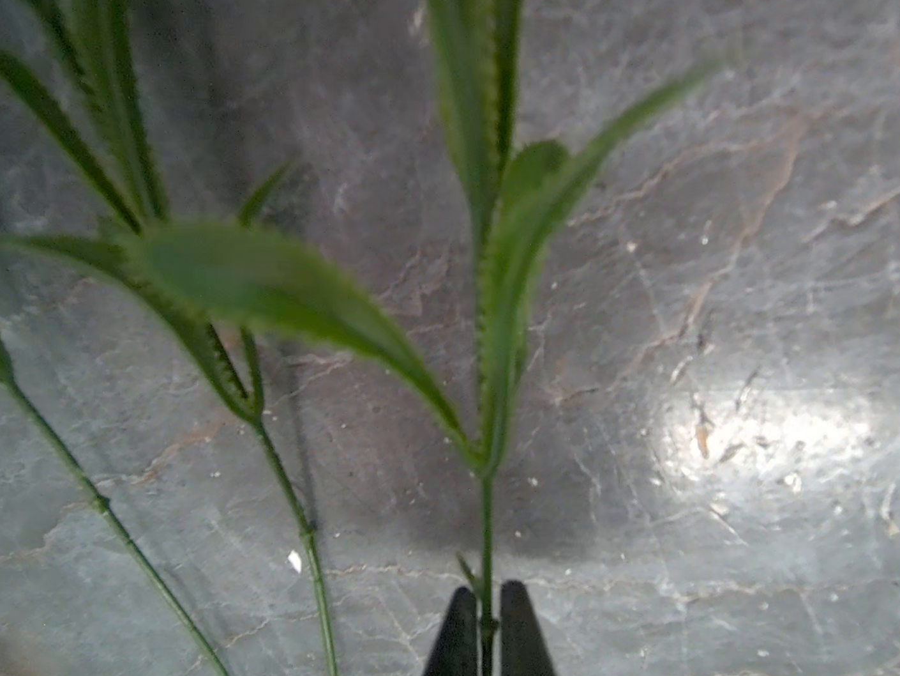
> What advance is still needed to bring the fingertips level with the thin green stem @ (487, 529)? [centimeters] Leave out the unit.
1.5
